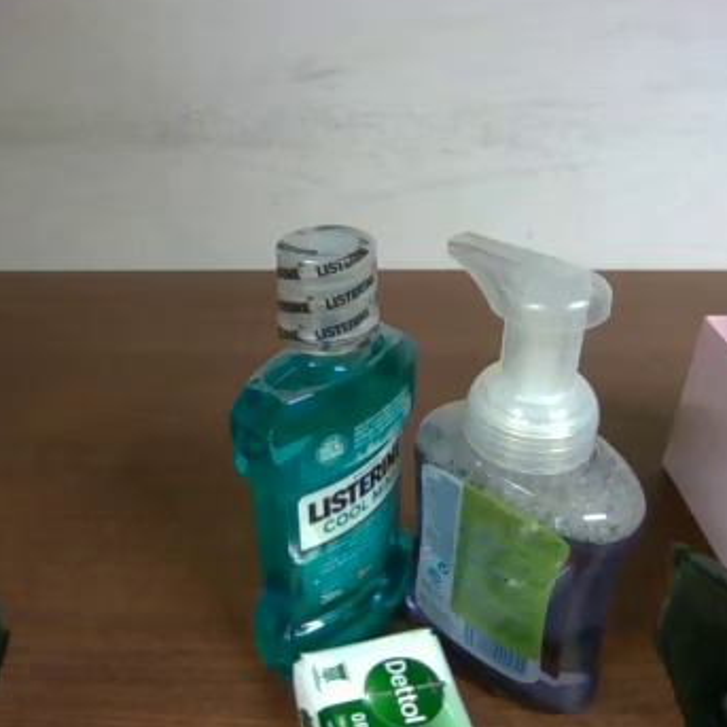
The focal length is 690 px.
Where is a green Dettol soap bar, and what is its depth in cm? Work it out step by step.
Pixel: (374, 685)
Opposite edges: (293, 680), (452, 680)
Apparent span = 452 − 293 = 159 px
Real span ≈ 5.6 cm
Depth = focal length × real span / apparent span = 690 × 5.6 / 159 = 24.3 cm
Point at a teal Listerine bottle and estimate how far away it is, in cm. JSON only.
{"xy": [327, 399], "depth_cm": 21.4}
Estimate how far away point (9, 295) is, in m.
0.597
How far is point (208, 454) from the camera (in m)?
0.396
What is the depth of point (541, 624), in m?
0.237
